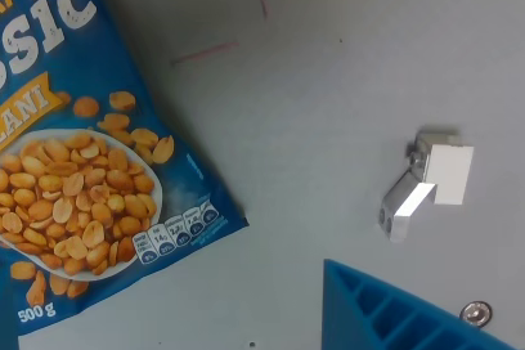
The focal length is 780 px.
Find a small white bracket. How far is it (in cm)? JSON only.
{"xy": [427, 179], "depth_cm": 37.9}
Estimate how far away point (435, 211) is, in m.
0.41
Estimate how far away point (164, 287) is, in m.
0.42
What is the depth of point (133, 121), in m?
0.34
